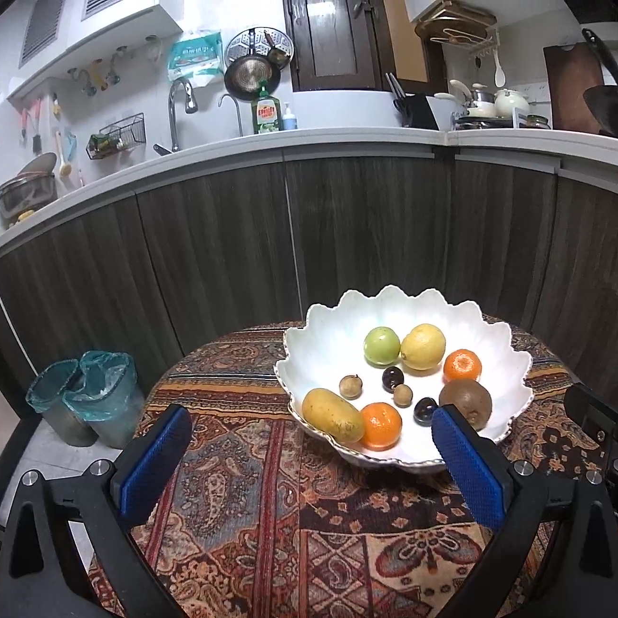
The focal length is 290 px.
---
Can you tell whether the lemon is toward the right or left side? Right
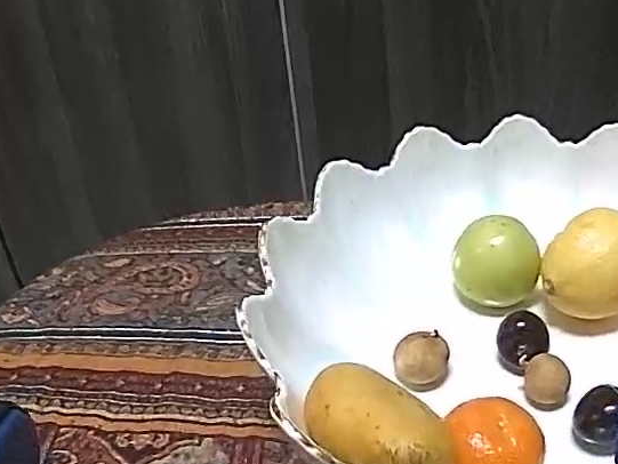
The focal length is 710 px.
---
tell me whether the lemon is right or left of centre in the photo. Right
